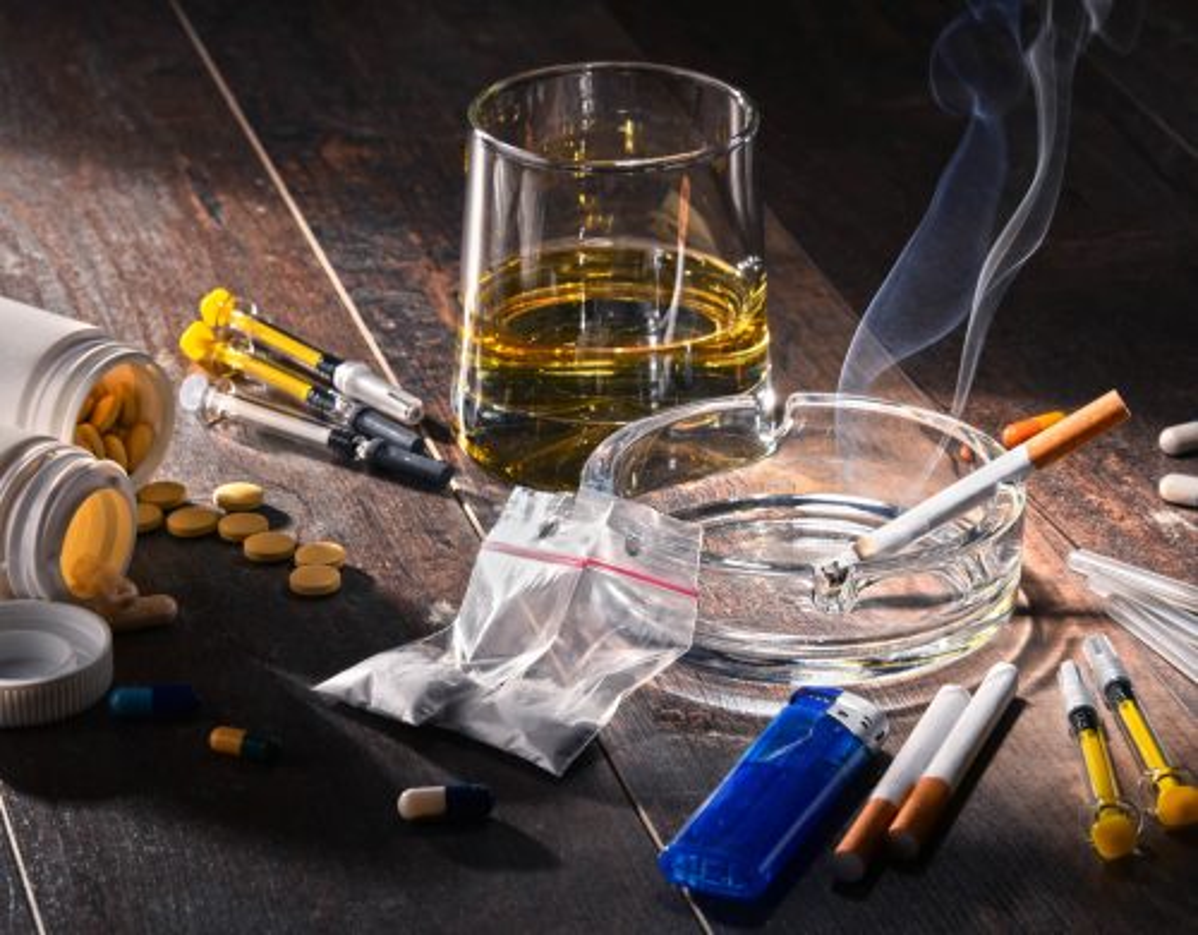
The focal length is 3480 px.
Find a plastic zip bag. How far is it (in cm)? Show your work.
Location: (547, 629)
Endpoints: (389, 715), (700, 533)
Apparent size = √((700 - 389)² + (715 - 533)²) = 360 px
Real size ≈ 8.2 cm
Depth = focal length × real size / apparent size = 3480 × 8.2 / 360 = 79.3 cm
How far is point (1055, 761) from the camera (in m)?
0.769
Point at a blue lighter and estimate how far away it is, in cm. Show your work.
Location: (775, 794)
Endpoints: (688, 888), (863, 698)
Apparent size = √((863 - 688)² + (888 - 698)²) = 258 px
Real size ≈ 5.5 cm
Depth = focal length × real size / apparent size = 3480 × 5.5 / 258 = 74.2 cm
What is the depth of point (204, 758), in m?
0.769
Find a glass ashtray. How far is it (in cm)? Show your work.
Location: (813, 523)
Endpoints: (593, 456), (1014, 600)
Apparent size = √((1014 - 593)² + (600 - 456)²) = 445 px
Real size ≈ 10.9 cm
Depth = focal length × real size / apparent size = 3480 × 10.9 / 445 = 85.2 cm
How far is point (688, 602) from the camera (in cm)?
79.1
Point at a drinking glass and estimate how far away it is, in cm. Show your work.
Location: (602, 260)
Endpoints: (540, 485), (660, 68)
Apparent size = √((660 - 540)² + (485 - 68)²) = 434 px
Real size ≈ 10.8 cm
Depth = focal length × real size / apparent size = 3480 × 10.8 / 434 = 86.6 cm
